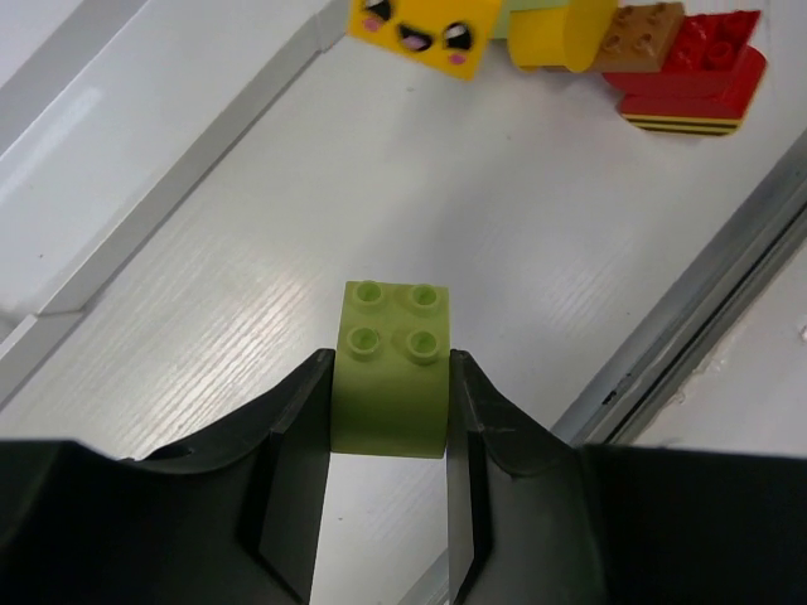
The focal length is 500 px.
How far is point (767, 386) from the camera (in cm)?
30.6
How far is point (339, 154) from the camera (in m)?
0.274
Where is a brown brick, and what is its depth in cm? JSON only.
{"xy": [643, 32], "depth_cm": 23.9}
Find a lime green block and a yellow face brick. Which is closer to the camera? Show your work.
Lime green block: at (391, 372), depth ≈ 13.2 cm
Yellow face brick: at (444, 34), depth ≈ 10.9 cm
Compare the depths: 10.9 < 13.2
Answer: yellow face brick
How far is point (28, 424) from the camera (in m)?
0.261
